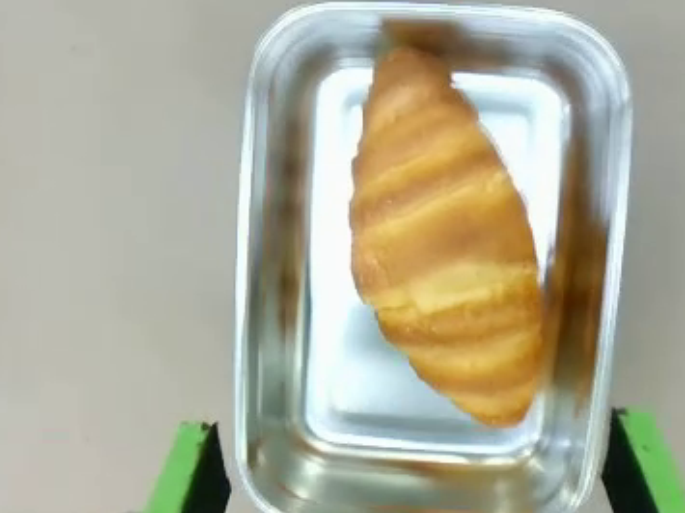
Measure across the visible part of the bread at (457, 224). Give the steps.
Actual span ≈ 6.2 cm
Edges: (352, 242), (525, 213)
Apparent span = √((525 − 352)² + (242 − 213)²) = 175 px
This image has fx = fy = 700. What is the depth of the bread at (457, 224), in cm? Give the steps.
Depth = focal length × actual span ÷ apparent span = 700 × 6.2 ÷ 175 = 24.8 cm
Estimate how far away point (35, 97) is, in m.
0.29
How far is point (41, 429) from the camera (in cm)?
30.6
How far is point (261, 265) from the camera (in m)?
0.24
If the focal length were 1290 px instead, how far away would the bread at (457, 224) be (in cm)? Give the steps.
Depth = focal length × actual span ÷ apparent span = 1290 × 6.2 ÷ 175 = 45.7 cm
